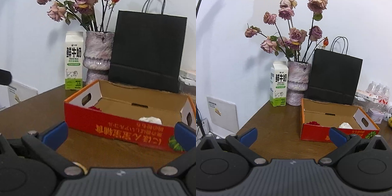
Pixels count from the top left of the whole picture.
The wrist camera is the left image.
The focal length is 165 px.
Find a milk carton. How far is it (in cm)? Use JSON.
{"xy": [74, 62], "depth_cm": 62.7}
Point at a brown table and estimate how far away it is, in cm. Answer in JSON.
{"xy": [33, 114], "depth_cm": 43.4}
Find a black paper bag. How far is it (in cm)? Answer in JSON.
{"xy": [148, 53], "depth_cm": 55.3}
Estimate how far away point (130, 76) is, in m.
0.595
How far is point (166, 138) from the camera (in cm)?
34.1
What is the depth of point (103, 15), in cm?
55.2
